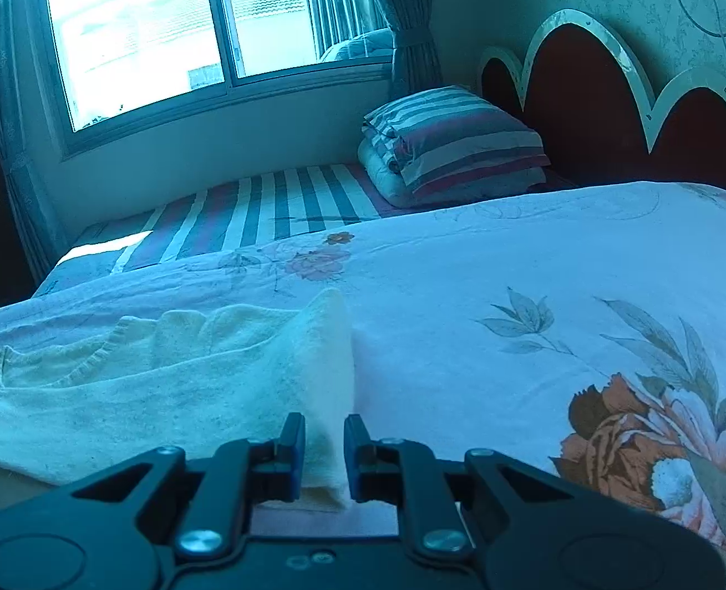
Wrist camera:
Tell me whether point (674, 308) is closer to the camera than point (228, 62).
Yes.
the depth at the floral bed quilt @ (474, 260)? Use meters. Leave out the unit.
0.345
Where along the depth axis is point (414, 210), counting from the camera? Use meters. Leave out the unit.
1.241
Of the two, point (551, 426) and point (320, 497), which is closest to the camera?
point (320, 497)
